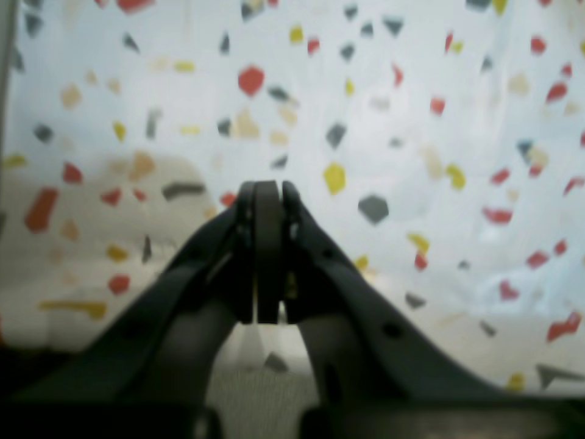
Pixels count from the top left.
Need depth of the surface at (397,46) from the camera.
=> That's 16.0 cm.
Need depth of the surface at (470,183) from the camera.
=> That's 16.5 cm.
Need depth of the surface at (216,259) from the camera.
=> That's 8.5 cm.
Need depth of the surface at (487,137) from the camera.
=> That's 16.6 cm.
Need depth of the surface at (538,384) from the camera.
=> That's 16.8 cm.
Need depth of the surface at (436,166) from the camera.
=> That's 16.3 cm.
